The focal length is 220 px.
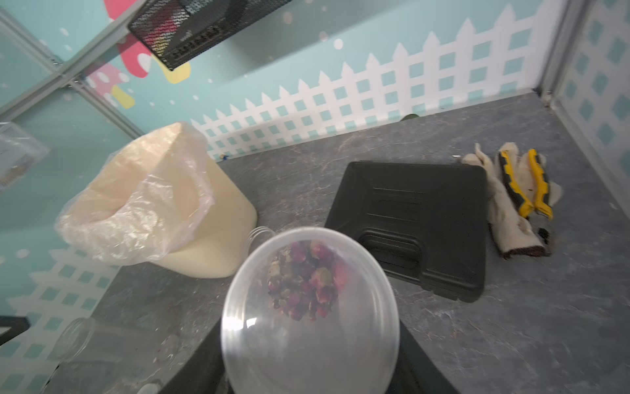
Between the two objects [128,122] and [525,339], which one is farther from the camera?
[128,122]

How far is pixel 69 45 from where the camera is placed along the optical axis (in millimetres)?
621

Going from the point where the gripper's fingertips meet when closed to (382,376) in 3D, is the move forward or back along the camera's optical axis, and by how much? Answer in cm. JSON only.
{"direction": "back", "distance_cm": 3.0}

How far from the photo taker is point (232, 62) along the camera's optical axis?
572 millimetres

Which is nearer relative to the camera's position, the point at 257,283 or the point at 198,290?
the point at 257,283

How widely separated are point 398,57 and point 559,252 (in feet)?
1.40

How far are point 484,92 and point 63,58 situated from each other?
3.821ft

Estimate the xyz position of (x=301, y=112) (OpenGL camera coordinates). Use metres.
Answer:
(-0.024, 0.214, -0.643)

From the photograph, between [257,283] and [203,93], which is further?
[203,93]

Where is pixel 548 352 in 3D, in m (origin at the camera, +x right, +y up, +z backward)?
(0.273, -0.172, -0.252)

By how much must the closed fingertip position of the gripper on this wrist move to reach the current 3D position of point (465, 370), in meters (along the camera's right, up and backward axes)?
(0.190, -0.155, -0.175)

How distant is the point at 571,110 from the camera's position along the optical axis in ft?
1.35

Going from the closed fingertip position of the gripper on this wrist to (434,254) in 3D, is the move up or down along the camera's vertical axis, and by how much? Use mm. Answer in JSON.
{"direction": "down", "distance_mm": 29}

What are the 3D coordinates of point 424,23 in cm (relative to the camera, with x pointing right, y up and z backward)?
(22.7, 31.0, -43.7)

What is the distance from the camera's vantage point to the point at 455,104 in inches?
21.30

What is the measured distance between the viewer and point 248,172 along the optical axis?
0.71m

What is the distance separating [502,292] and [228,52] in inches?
27.46

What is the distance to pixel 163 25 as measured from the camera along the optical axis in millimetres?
400

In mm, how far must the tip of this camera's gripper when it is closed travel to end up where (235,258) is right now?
414

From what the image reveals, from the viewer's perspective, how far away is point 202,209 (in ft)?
1.18

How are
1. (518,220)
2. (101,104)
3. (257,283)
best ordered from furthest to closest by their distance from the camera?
(101,104) → (518,220) → (257,283)

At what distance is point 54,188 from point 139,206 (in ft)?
2.07

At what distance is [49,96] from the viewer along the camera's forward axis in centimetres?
64.9

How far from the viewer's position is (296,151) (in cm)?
66.3

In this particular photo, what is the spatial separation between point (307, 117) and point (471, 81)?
40.6cm

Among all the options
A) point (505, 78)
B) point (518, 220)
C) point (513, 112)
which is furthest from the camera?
point (505, 78)

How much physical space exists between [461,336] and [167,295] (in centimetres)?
61.2
